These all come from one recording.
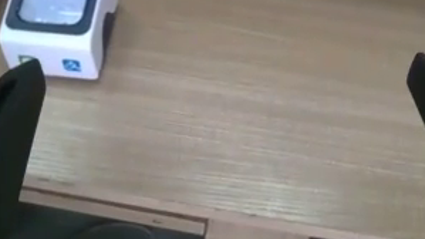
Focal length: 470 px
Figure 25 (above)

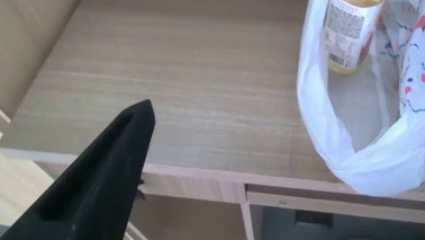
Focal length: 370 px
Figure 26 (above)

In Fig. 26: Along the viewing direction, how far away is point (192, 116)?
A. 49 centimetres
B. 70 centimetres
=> A
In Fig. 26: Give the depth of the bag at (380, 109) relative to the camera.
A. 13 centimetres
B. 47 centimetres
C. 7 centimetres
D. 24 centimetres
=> B
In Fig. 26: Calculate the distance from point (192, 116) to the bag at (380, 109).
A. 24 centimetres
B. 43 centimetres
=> A
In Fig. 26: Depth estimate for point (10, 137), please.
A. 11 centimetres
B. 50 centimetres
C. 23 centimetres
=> B
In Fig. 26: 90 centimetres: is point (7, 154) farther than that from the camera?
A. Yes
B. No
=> B
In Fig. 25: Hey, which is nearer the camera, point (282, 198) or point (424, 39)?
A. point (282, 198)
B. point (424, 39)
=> A
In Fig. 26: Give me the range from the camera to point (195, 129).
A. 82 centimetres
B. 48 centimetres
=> B
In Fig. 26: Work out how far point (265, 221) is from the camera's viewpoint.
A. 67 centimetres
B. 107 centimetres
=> B
